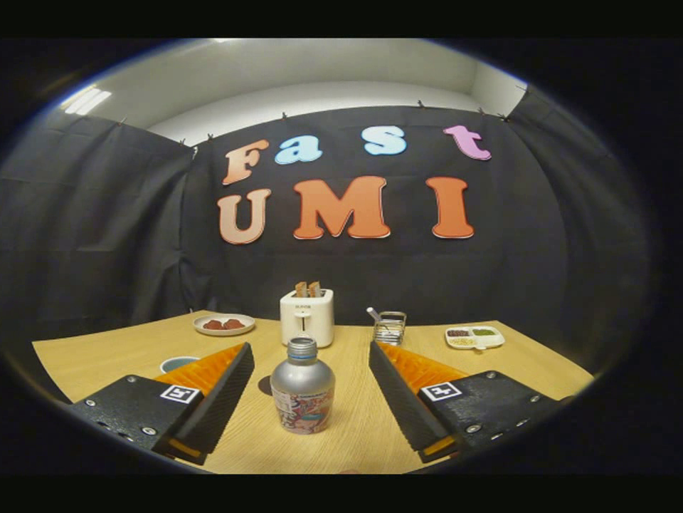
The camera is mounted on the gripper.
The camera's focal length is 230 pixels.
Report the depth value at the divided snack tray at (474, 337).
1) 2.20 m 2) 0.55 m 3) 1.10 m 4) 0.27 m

2)

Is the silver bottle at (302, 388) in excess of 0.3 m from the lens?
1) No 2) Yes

1)

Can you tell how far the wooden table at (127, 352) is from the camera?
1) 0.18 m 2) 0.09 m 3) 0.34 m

3)

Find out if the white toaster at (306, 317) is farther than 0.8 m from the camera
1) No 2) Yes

1)

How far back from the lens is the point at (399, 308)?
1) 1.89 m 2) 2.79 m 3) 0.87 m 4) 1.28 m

3)

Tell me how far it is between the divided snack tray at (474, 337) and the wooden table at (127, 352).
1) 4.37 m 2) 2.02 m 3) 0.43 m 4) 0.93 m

4)

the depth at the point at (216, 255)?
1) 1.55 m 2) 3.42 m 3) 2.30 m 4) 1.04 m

4)

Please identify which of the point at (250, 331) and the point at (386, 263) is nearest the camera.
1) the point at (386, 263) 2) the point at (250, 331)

2)

